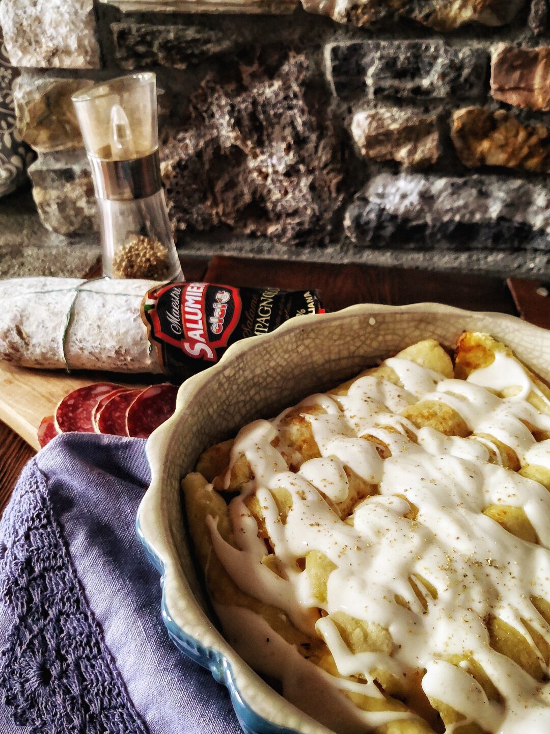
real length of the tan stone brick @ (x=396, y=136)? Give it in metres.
0.068 m
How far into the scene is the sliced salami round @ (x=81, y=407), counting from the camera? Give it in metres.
0.591 m
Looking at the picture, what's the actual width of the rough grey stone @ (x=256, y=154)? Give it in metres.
0.154 m
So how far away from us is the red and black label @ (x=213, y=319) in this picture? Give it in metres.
0.599 m
